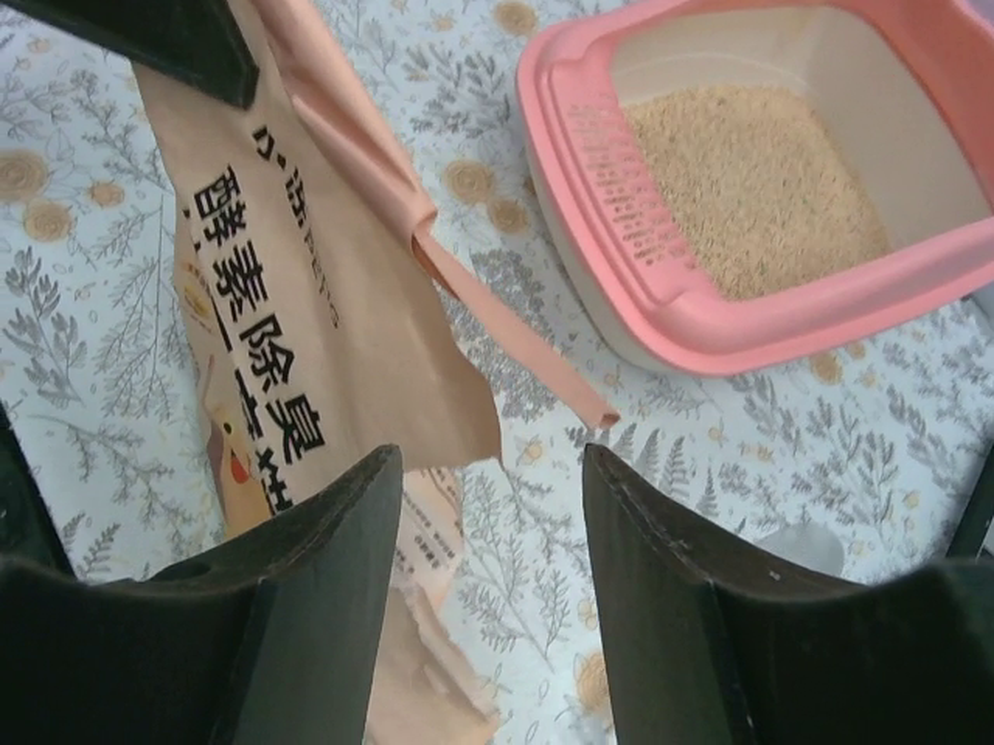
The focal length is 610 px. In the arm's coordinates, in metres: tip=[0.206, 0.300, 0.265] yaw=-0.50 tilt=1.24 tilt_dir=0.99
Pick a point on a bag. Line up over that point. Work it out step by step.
Bag: pixel (330, 357)
Where the gripper would land: (411, 546)
Offset right in the image ≈ -0.044 m
Offset up in the image ≈ 0.040 m
Image right, in the arm's axes = (cos(yaw), sin(yaw)) = (cos(-0.50), sin(-0.50)) = (0.878, -0.479)
Image up, in the arm's axes = (-sin(yaw), cos(yaw)) = (0.479, 0.878)
Move = offset right × image right + offset up × image up = -0.044 × (0.878, -0.479) + 0.040 × (0.479, 0.878) = (-0.019, 0.056) m
New position = tip + move = (0.206, 0.300) + (-0.019, 0.056) = (0.187, 0.356) m
Length of the move = √((-0.019)² + 0.056²) = 0.059 m
Lined up before the move (within 0.02 m)? 0.059 ≥ 0.02, so no
